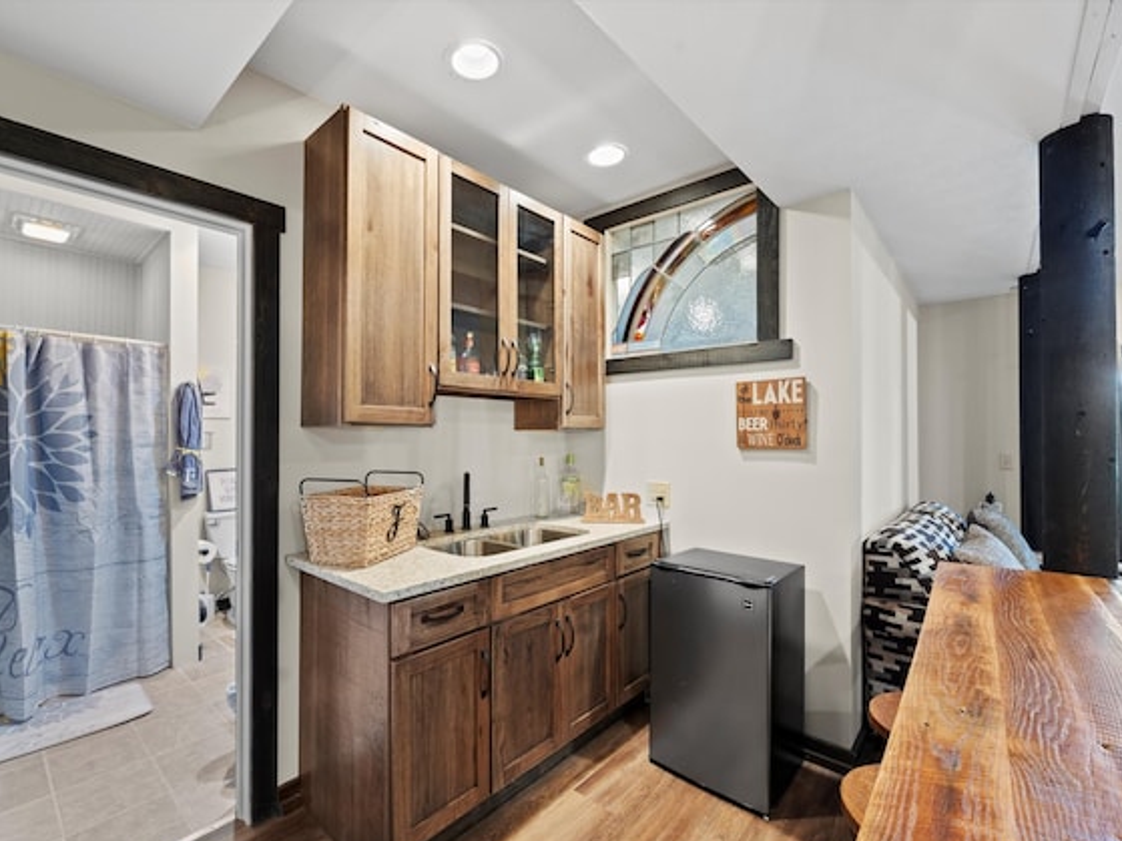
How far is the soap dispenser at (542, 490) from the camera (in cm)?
291.6
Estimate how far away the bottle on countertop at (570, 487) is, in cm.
295.1
